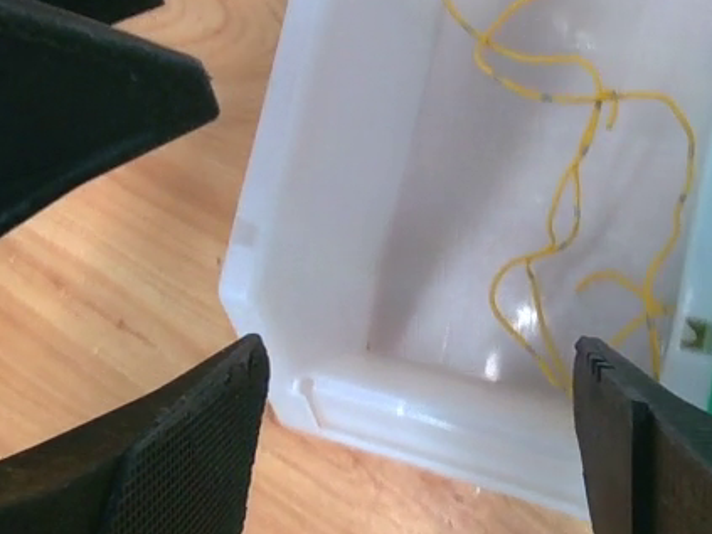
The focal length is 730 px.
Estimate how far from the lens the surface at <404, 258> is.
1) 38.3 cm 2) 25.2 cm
2)
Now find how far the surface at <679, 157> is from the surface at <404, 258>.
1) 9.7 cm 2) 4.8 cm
1)
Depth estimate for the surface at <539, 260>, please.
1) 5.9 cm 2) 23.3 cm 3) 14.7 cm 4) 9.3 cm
2)
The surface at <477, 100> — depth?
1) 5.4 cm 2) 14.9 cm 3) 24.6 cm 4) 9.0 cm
3)
